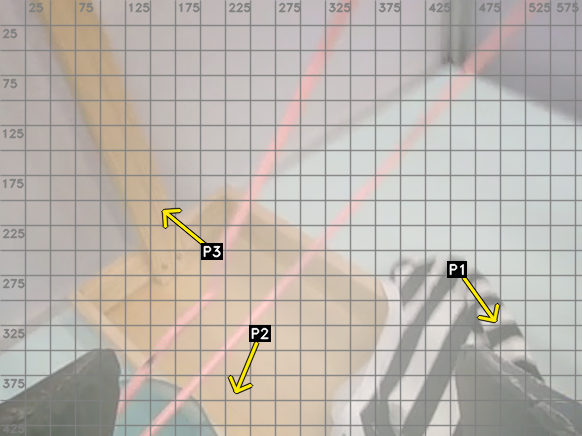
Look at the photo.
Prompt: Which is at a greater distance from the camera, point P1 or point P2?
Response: Point P2 is deeper.

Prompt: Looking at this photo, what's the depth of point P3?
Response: The camera is 73.1 cm from point P3.

